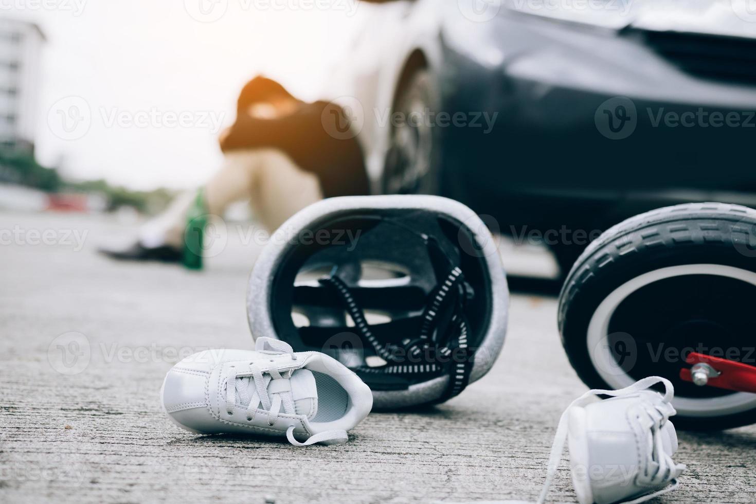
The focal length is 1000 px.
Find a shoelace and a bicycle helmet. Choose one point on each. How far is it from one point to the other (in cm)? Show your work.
Shoelace: at (273, 391), depth ≈ 68.4 cm
Bicycle helmet: at (385, 293), depth ≈ 82.7 cm
Gap in the image plane ≈ 10.0 cm
Depth gap = 82.7 - 68.4 = 14.3 cm
Straight-line distance = sqrt(gap in the image plane^2 + depth gap^2) = sqrt(10.0^2 + 14.3^2) = 17.4 cm
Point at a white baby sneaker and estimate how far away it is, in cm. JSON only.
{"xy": [267, 394], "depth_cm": 68.3}
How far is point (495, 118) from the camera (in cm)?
114.9
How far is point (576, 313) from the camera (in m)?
0.721
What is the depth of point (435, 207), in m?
0.782
